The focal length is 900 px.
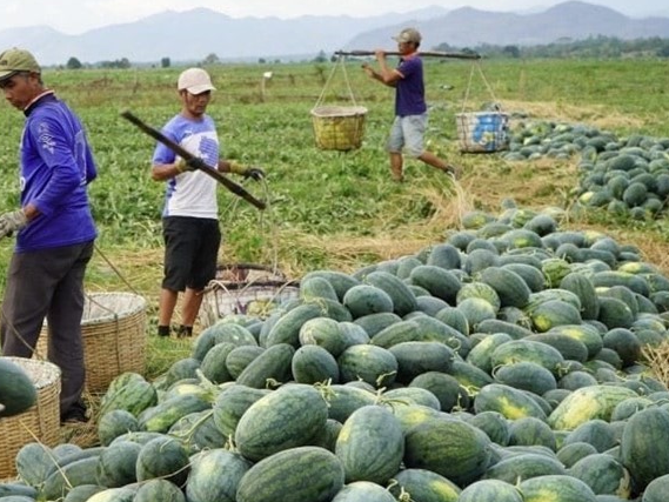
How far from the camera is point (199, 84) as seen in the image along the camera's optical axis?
6054mm

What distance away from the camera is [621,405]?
11.8 feet

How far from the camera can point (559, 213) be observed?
8.75 metres

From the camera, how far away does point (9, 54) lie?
479cm

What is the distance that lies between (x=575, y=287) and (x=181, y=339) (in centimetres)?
290

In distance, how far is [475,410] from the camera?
12.0 feet

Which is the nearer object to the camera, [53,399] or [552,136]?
[53,399]

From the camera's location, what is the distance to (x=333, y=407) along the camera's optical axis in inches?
123

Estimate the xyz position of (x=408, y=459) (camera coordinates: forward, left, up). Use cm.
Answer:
(295, -24, -68)

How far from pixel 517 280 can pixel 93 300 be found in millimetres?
2706

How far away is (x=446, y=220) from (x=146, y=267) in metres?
3.13

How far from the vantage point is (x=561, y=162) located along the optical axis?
516 inches

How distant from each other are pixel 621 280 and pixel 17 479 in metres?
3.77

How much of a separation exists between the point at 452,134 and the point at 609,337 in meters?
13.9

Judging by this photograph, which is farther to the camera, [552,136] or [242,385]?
[552,136]

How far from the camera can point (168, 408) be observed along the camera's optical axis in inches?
143

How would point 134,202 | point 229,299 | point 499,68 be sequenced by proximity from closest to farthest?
1. point 229,299
2. point 134,202
3. point 499,68

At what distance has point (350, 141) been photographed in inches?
462

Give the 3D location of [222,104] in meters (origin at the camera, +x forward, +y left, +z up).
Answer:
(30.06, 3.72, 4.89)

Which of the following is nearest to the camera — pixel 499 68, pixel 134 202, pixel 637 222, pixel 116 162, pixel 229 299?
pixel 229 299

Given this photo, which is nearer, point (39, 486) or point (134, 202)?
point (39, 486)

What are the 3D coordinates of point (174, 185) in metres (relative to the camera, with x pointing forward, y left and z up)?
(6.38, 1.13, 0.47)

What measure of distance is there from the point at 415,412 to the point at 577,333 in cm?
178
